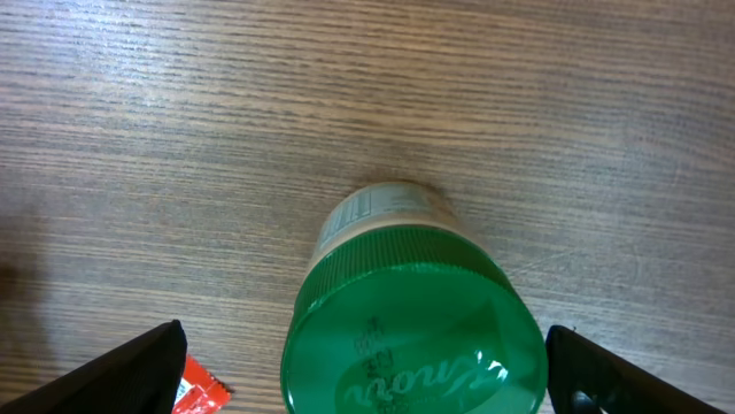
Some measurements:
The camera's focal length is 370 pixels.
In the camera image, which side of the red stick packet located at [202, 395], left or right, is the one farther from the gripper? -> left
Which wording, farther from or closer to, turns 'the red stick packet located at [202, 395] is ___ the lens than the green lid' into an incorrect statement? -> closer to
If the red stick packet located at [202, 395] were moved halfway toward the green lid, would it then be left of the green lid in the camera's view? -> yes
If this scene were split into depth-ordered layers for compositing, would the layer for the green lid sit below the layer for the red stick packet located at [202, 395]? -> no
